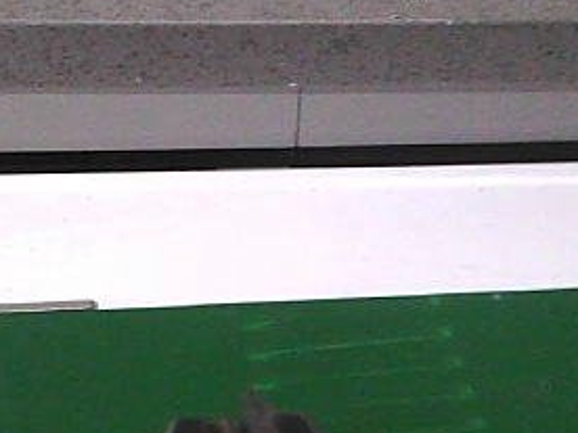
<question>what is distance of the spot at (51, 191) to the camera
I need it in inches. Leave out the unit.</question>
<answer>22.5</answer>
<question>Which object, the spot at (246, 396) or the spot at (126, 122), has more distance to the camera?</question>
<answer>spot at (126, 122)</answer>
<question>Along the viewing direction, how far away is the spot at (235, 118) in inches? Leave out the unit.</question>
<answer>23.0</answer>
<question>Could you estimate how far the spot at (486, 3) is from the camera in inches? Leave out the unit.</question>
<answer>22.4</answer>
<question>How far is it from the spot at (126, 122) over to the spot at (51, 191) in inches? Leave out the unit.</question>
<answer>2.3</answer>
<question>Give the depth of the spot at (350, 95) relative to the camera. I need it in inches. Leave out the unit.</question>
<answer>22.9</answer>
